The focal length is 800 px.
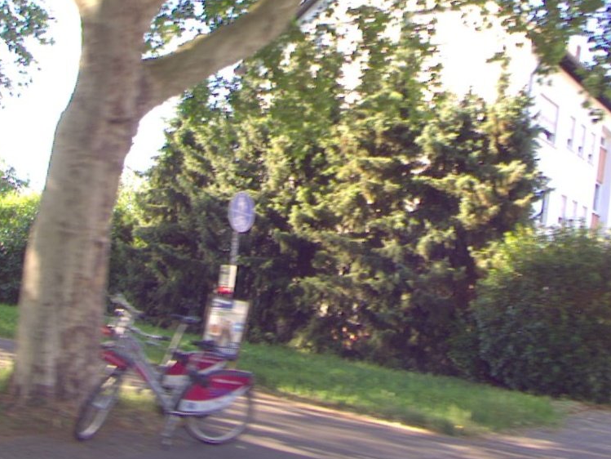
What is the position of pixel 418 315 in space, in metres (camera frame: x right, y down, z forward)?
(2.99, 2.19, 21.30)

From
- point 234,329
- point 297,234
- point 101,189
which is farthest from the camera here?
point 297,234

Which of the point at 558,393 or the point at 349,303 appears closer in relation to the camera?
the point at 558,393

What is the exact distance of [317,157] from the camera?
23700 mm

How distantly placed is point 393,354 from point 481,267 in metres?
3.11

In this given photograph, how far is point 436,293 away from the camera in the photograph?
806 inches

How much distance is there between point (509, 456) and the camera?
928 cm

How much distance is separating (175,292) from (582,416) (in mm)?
14320

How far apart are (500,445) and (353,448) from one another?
9.27 feet

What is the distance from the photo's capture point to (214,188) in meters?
25.7

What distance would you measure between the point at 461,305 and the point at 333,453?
44.4 feet

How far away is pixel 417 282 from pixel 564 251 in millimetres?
3638

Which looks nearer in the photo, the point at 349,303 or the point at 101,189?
the point at 101,189

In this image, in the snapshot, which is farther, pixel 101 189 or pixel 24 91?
pixel 24 91

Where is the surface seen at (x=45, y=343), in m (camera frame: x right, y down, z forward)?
(-2.38, 1.00, 7.22)

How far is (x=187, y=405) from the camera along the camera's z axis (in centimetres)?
696

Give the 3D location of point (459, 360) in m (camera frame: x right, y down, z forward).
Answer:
(3.79, 3.11, 19.77)

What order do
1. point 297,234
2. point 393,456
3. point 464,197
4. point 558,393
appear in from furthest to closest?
point 297,234, point 464,197, point 558,393, point 393,456

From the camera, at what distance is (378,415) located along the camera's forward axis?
10.7 meters

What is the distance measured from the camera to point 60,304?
730cm

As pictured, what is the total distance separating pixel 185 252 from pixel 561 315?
1343 centimetres

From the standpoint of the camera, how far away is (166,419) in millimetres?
6957

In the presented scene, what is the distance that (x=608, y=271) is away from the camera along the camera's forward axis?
695 inches
